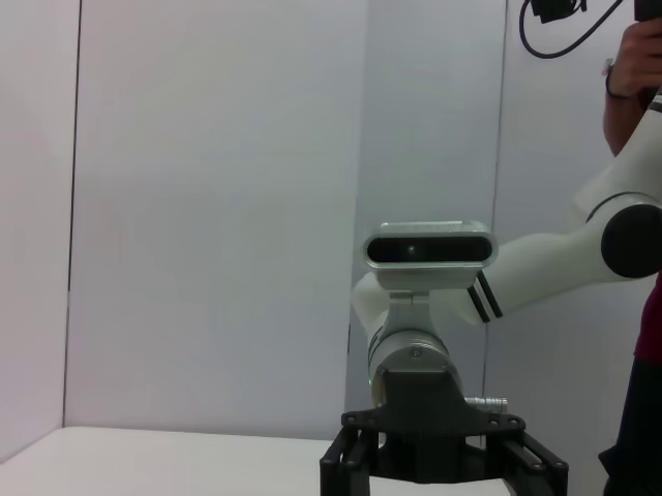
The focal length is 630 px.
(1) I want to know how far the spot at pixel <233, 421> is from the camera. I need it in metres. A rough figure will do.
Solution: 0.82 m.
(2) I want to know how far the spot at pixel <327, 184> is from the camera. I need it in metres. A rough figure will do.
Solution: 0.83 m.
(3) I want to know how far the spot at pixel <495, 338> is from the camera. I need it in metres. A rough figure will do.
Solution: 1.40 m.
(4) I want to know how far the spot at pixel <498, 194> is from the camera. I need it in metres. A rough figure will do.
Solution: 1.39 m.
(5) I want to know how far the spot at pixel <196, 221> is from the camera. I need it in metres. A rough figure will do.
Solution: 0.83 m.
